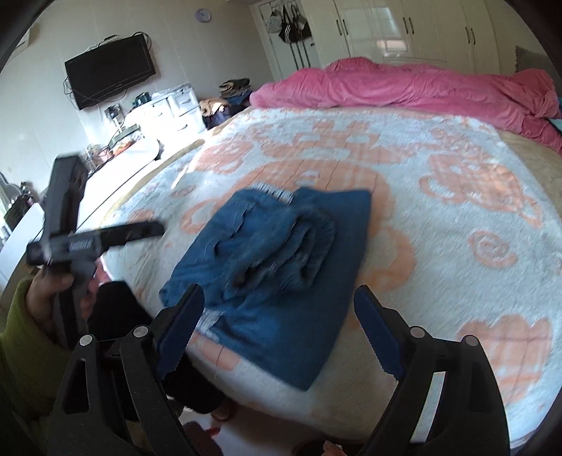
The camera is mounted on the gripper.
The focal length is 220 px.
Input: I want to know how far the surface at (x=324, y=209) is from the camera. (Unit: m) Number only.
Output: 0.252
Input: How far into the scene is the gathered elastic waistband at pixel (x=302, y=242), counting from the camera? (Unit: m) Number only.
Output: 0.200
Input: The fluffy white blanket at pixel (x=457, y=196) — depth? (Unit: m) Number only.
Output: 0.236
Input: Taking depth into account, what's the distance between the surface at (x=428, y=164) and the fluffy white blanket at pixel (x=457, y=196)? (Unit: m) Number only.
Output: 0.101
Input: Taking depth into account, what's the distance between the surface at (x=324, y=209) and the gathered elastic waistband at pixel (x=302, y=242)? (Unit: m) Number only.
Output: 0.072
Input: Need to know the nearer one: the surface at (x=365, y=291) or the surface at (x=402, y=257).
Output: surface at (x=365, y=291)
